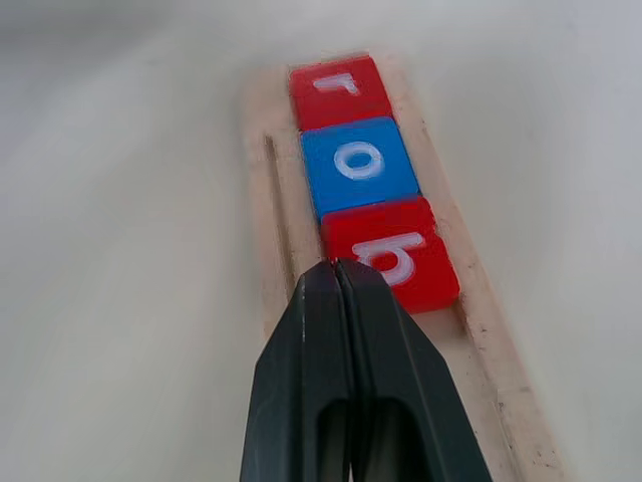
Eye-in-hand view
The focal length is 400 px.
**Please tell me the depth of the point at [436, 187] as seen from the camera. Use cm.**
12.5 cm

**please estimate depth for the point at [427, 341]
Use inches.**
2.7 in

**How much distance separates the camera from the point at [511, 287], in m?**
0.109 m

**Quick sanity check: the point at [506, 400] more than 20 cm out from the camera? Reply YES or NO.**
NO

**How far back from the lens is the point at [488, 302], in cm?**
10.8 cm

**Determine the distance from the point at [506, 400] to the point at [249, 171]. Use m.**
0.108 m

